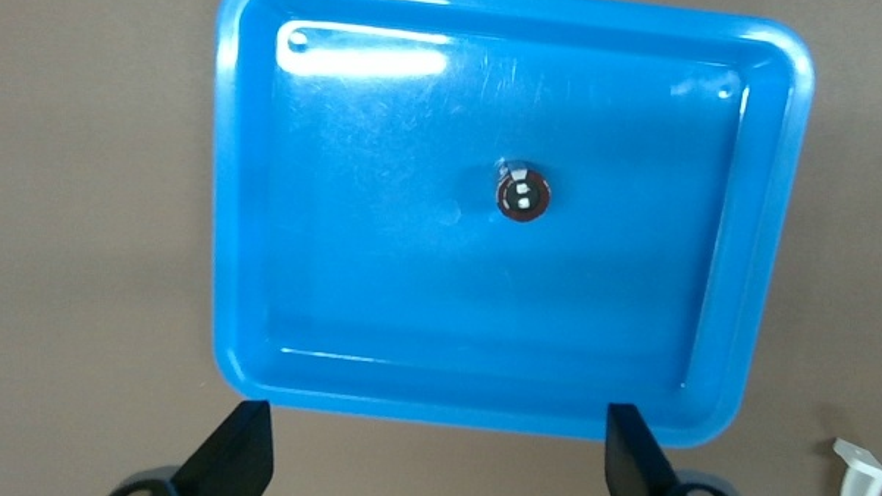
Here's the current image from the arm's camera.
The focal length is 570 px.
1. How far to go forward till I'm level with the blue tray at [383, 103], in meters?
0.19 metres
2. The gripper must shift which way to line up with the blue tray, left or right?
Left
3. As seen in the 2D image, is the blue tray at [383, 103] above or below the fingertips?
Above
